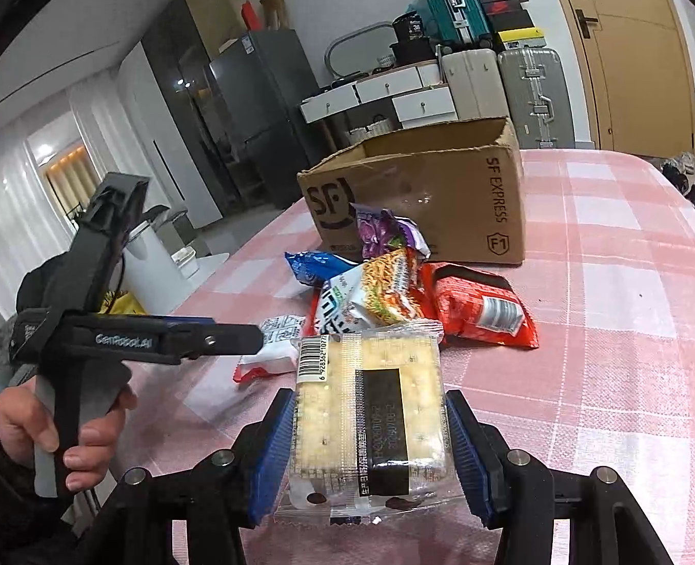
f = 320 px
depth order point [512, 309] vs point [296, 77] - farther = Point [296, 77].
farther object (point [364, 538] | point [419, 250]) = Point [419, 250].
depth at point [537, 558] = 34 millimetres.
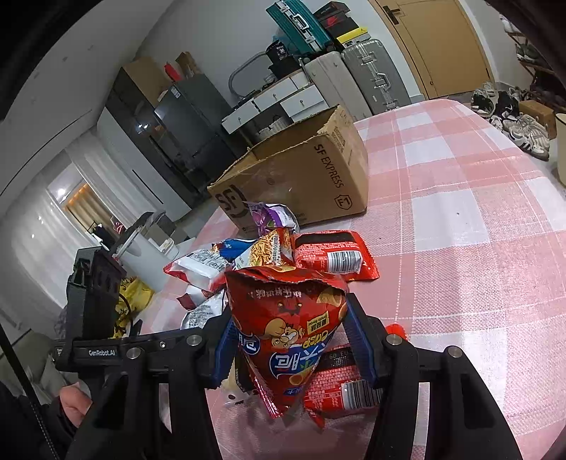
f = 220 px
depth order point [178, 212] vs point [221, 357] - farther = Point [178, 212].
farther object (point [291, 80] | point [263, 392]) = Point [291, 80].
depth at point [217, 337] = 81 millimetres.
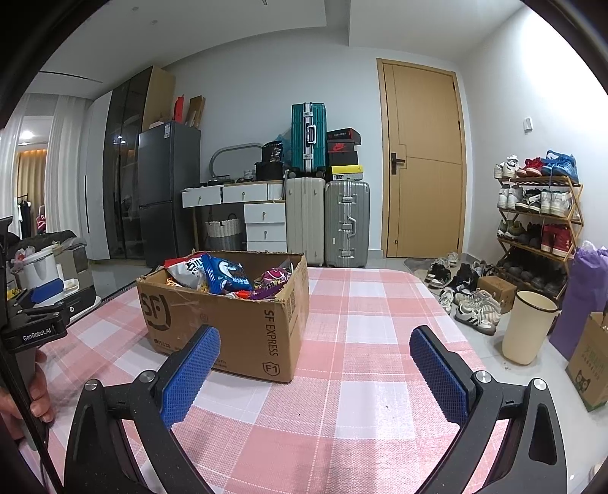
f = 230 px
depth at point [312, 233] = 1997 millimetres.
